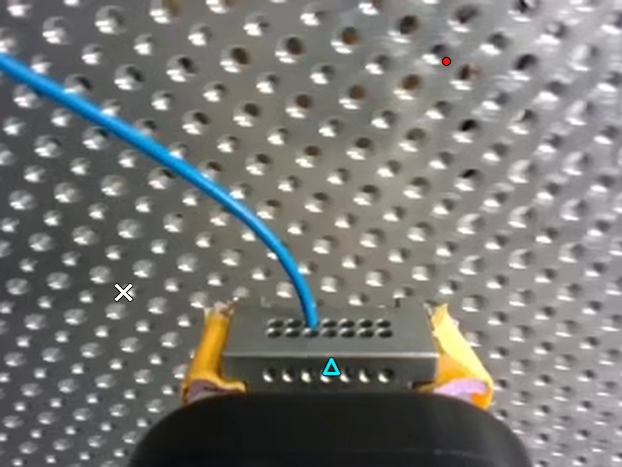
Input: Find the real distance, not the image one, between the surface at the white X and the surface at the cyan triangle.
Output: That's roughly 0.178 metres.
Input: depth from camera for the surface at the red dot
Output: 0.209 metres from the camera.
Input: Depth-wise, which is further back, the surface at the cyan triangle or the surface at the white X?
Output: the surface at the white X
